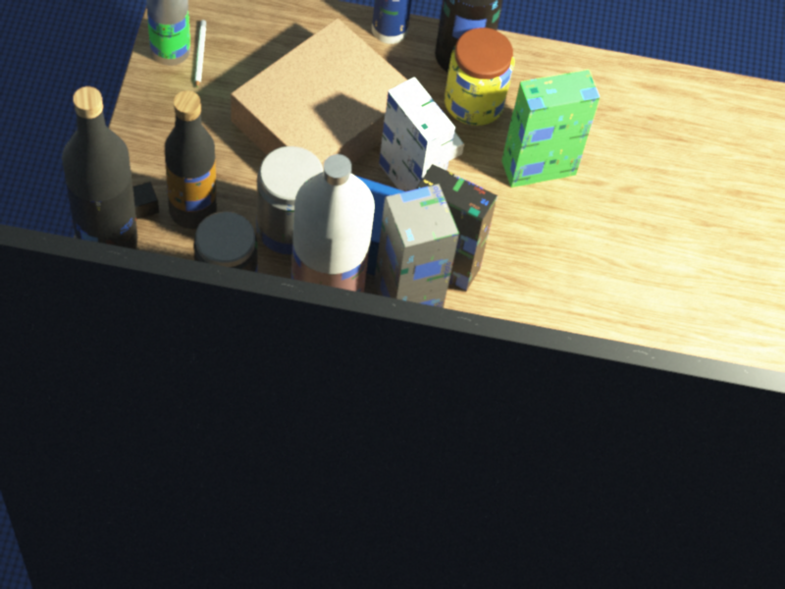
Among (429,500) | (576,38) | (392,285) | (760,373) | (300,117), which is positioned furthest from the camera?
(576,38)

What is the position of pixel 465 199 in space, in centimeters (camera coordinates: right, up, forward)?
(8.5, 11.0, 199.8)

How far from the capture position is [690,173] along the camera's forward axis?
7.380 ft

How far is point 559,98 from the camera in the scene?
2.077 m

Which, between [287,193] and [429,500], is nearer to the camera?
[429,500]

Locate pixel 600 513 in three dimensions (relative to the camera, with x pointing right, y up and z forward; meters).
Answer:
(0.216, -0.228, 1.797)

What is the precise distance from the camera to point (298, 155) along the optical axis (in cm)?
206.3

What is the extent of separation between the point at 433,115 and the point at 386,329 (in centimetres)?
59.3

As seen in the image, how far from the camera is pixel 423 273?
2000 millimetres

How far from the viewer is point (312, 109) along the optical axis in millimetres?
2178

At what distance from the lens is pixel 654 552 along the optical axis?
1860 mm

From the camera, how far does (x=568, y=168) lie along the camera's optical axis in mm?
2212

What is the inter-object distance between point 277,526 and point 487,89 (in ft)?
2.024

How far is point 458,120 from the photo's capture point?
2.255m

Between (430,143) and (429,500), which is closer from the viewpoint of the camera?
(429,500)

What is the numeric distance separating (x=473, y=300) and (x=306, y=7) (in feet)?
1.623

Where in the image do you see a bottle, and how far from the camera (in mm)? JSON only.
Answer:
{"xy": [189, 165], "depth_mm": 2031}

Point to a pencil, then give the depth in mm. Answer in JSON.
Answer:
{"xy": [200, 52], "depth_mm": 2277}

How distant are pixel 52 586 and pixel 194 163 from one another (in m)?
0.660
